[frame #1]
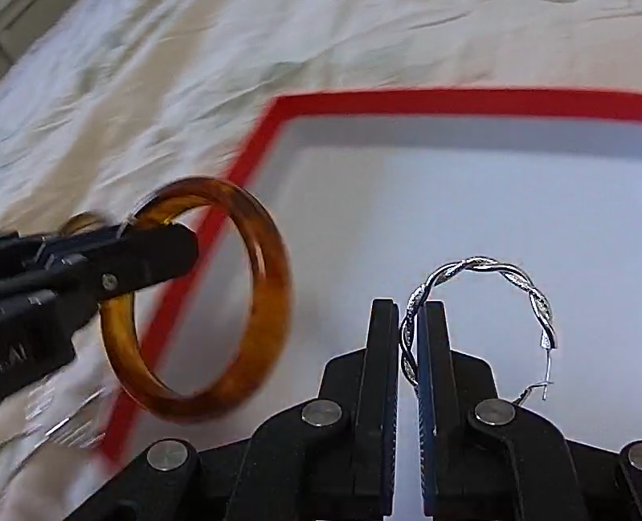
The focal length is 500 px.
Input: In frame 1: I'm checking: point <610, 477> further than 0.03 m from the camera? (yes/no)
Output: Yes.
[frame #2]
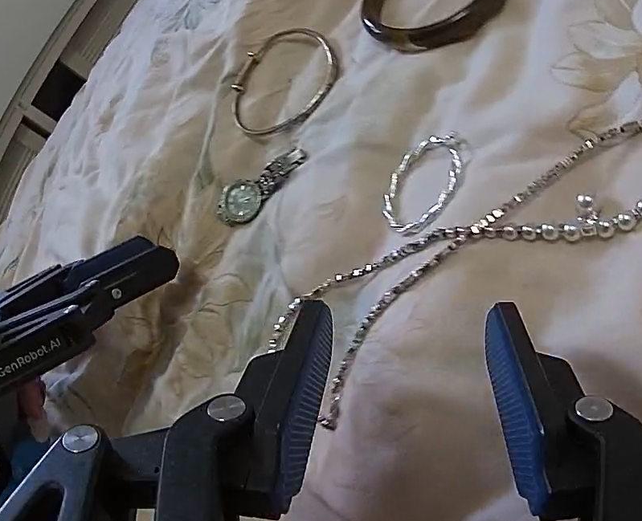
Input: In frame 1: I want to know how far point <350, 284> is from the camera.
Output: 0.22 m.
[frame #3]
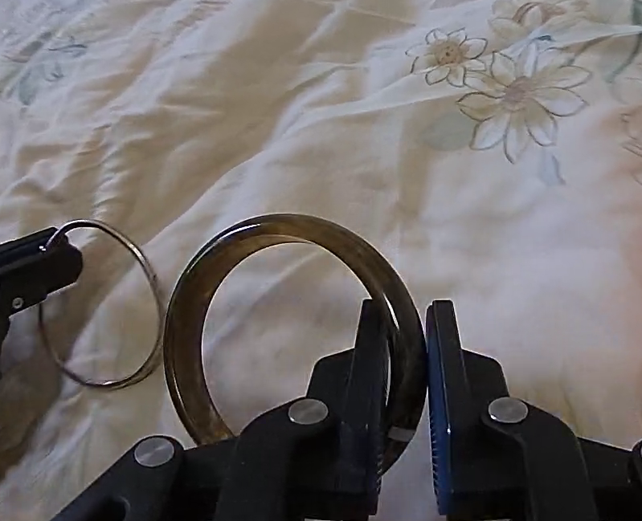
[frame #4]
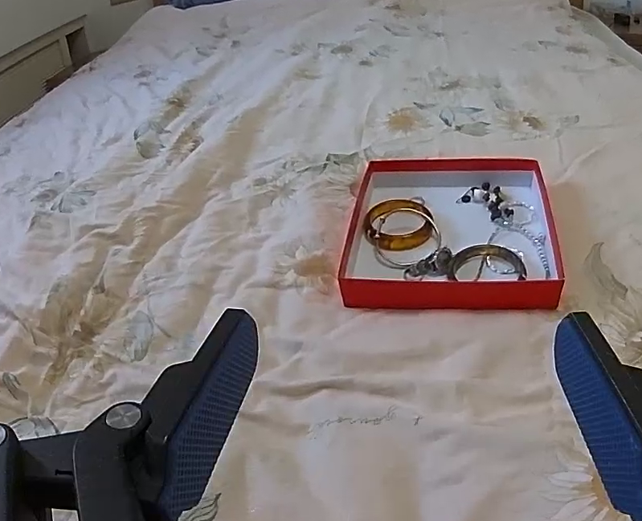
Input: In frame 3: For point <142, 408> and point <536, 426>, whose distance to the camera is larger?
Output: Point <142, 408>.
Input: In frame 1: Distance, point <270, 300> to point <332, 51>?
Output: 0.25 m.
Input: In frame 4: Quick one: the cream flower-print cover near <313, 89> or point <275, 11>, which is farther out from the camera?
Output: Point <275, 11>.
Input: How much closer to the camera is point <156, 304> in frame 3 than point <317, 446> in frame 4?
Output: 0.15 m.
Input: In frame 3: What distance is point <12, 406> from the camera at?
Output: 0.20 m.
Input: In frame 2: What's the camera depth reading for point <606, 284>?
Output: 0.12 m.
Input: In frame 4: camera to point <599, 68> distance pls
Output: 0.87 m.
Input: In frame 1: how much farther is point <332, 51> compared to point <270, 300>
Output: 0.20 m.
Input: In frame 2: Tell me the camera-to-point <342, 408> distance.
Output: 0.16 m.
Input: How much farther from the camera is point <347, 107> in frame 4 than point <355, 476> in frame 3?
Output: 0.75 m.
